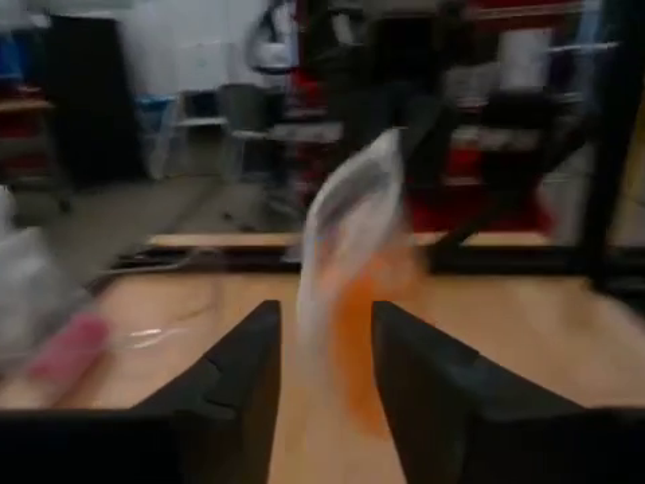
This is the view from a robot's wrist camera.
### What's the depth of pixel <276, 448> in this frame?
0.36 meters

### Guess how far pixel <24, 30> is from the lens.
3.99 meters

### How far off is pixel <638, 377> from whoever took this picture?
0.45 meters

### Does pixel <71, 383> appear closer to the camera than pixel <88, 45> in this picture? (Y/N)
Y

### Camera distance of pixel <102, 147>?
4.20 meters

### What's the camera depth reading for pixel <210, 45>?
4.36 meters

### What's the 3D distance pixel <71, 383> to pixel <102, 147>?
4.39 meters

